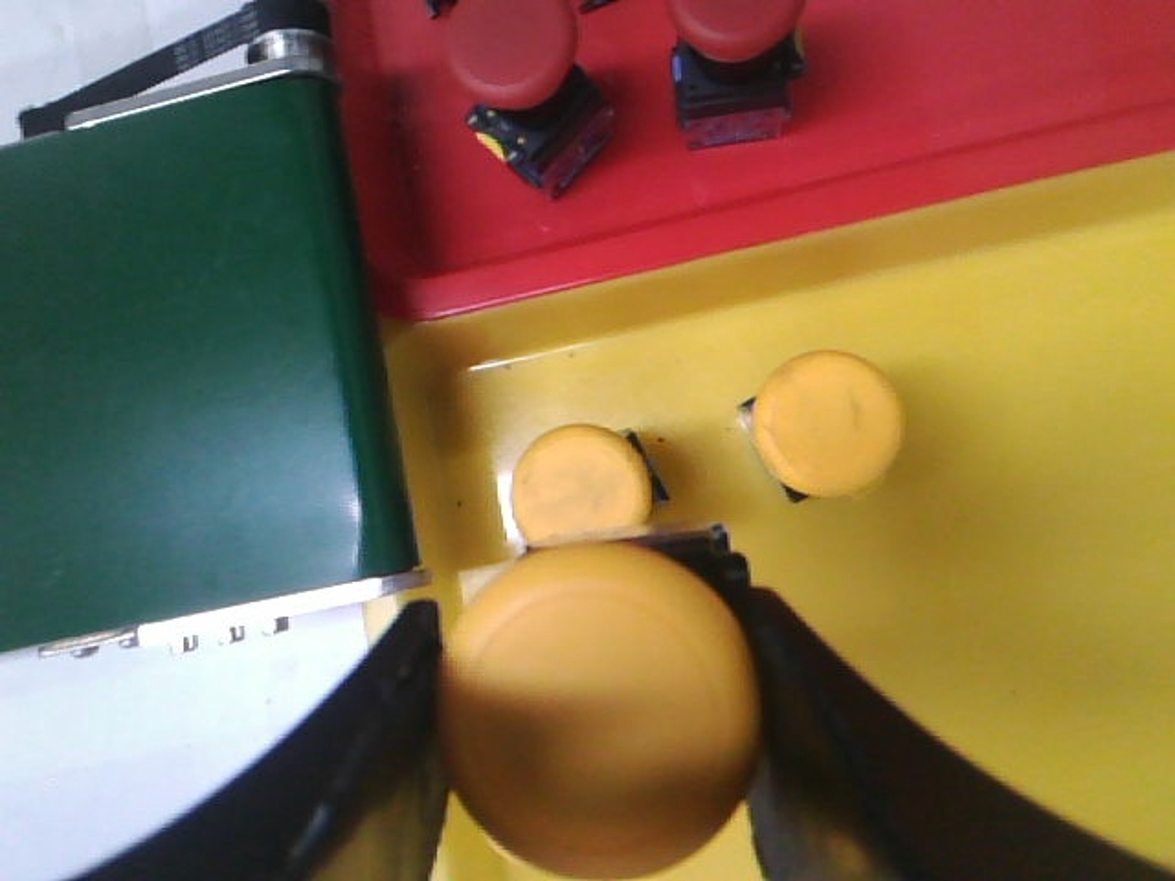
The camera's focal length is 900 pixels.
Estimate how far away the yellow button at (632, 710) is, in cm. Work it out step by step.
Real size ≈ 3.4 cm
Edge pixels: (439, 710), (757, 710)
Apparent size = 757 - 439 = 318 px
Depth = focal length * real size / apparent size = 900 * 3.4 / 318 = 9.6 cm
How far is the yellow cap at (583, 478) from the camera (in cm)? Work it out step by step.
Real size ≈ 3.6 cm
Edge pixels: (513, 490), (645, 468)
Apparent size = sqrt((645 - 513)^2 + (490 - 468)^2) = 134 px
Depth = focal length * real size / apparent size = 900 * 3.6 / 134 = 24.2 cm
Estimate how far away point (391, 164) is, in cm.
32.3
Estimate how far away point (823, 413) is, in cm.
23.3
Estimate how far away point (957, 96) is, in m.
0.308
